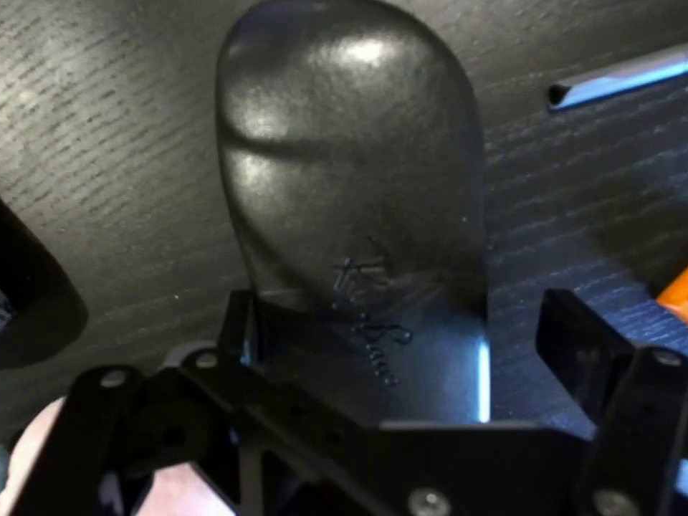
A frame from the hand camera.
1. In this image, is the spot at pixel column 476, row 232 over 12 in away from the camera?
no
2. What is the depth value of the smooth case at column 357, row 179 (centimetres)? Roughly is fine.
15 cm
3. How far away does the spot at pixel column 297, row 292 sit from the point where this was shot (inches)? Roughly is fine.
6 in
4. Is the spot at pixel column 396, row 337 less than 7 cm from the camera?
no
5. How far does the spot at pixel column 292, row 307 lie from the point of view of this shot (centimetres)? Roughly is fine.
17 cm
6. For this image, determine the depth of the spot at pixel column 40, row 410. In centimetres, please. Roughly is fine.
21 cm
